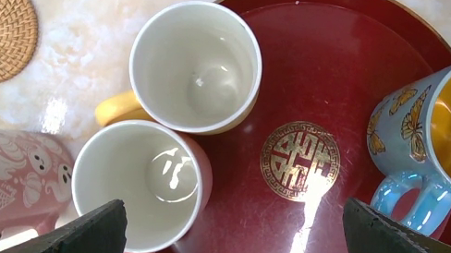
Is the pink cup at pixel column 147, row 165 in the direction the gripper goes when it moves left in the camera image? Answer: Yes.
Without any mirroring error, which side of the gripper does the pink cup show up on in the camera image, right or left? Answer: Left.
